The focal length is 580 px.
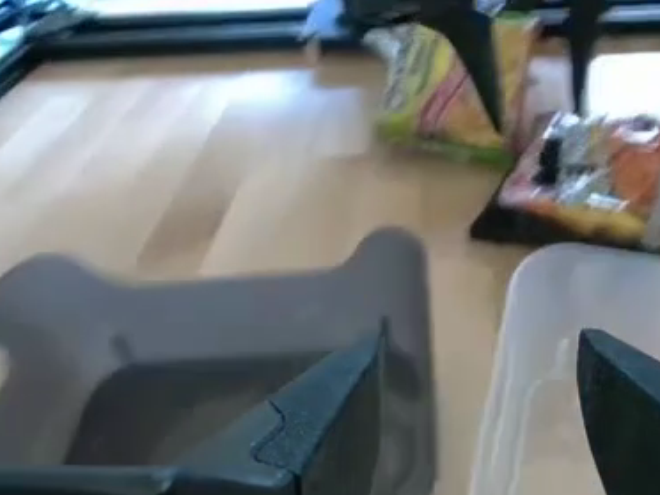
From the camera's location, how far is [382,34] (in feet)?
1.831

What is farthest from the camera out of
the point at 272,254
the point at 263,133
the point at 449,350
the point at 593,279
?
the point at 263,133

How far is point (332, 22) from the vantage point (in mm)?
595

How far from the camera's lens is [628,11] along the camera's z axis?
0.525m

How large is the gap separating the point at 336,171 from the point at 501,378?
264 mm

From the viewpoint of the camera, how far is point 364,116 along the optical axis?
49.7 centimetres

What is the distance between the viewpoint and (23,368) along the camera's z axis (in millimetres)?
292

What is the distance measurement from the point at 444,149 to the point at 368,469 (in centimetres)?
35.9

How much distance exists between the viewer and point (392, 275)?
0.275 metres

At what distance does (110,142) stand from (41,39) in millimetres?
236

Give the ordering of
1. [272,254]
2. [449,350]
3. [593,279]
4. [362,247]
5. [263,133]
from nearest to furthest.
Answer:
[593,279] → [362,247] → [449,350] → [272,254] → [263,133]

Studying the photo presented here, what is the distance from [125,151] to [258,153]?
119 mm

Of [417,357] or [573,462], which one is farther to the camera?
[417,357]

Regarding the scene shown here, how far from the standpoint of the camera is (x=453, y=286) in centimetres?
34.2

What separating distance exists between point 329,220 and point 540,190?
0.145 m

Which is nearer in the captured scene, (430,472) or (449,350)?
(430,472)

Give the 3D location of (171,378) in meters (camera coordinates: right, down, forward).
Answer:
(-0.085, 0.072, 0.331)

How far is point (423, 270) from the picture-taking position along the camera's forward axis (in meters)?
0.248

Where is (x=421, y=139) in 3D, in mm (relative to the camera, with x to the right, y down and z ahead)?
(69, -81, 425)

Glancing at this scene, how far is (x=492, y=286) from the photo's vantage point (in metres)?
0.336

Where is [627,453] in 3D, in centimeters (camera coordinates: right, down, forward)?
(4.3, 3.0, 7.8)

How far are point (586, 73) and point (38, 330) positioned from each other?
30.4 cm

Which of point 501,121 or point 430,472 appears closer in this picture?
point 430,472
